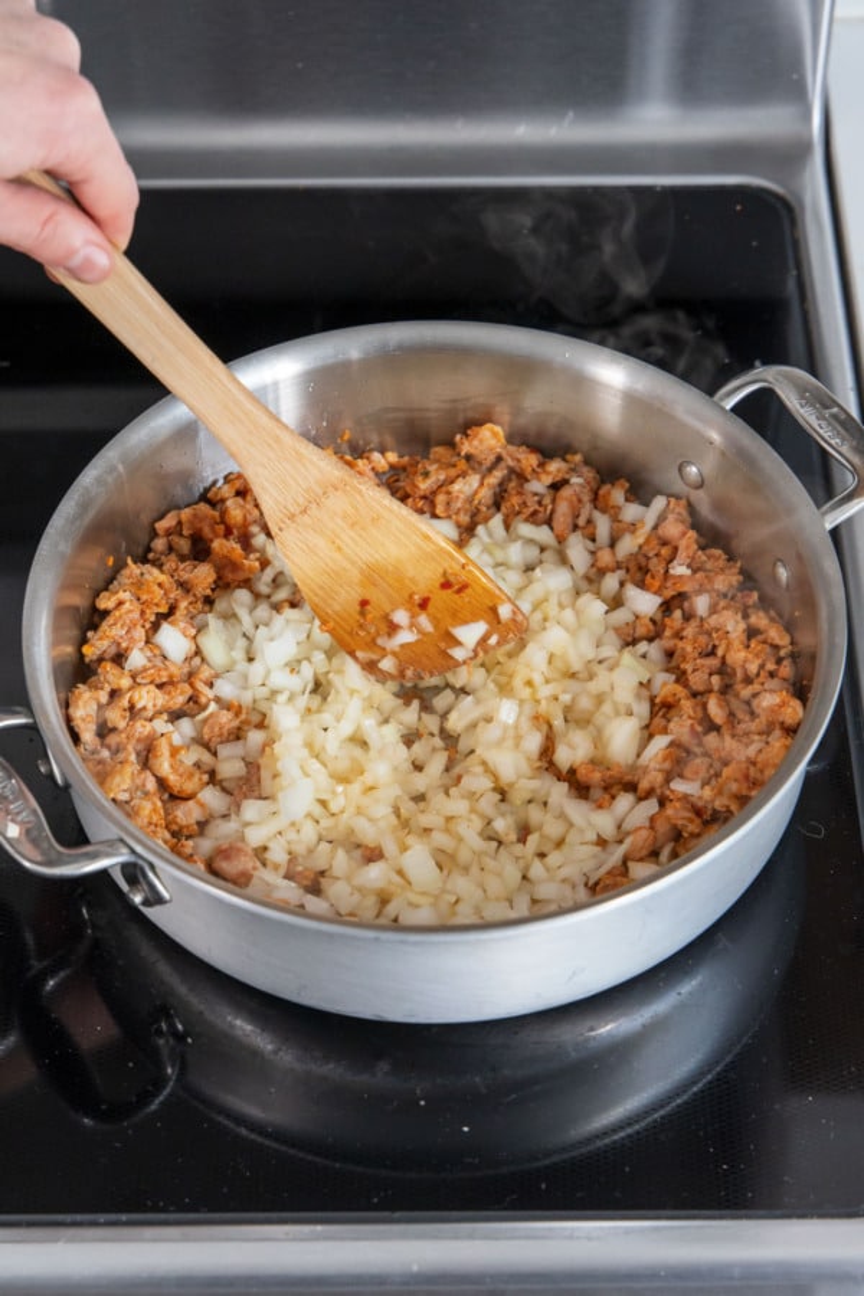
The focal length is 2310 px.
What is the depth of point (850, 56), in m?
1.051
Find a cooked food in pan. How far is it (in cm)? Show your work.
Location: (450, 746)
Opposite edges: (75, 723), (795, 683)
Apparent size = √((795 − 75)² + (723 − 683)²) = 721 px
Real size ≈ 26.1 cm
Depth = focal length × real size / apparent size = 2310 × 26.1 / 721 = 83.6 cm
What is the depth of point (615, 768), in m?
0.820
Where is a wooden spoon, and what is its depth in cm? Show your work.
Location: (314, 504)
Opposite edges: (25, 176), (465, 660)
Apparent size = √((465 − 25)² + (660 − 176)²) = 654 px
Real size ≈ 23.9 cm
Depth = focal length × real size / apparent size = 2310 × 23.9 / 654 = 84.4 cm
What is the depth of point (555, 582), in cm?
87.8
